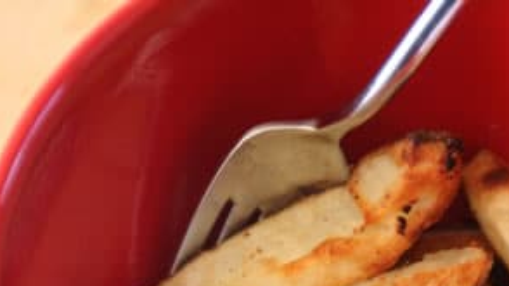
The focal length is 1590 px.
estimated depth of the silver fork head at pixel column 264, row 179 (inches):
13.8
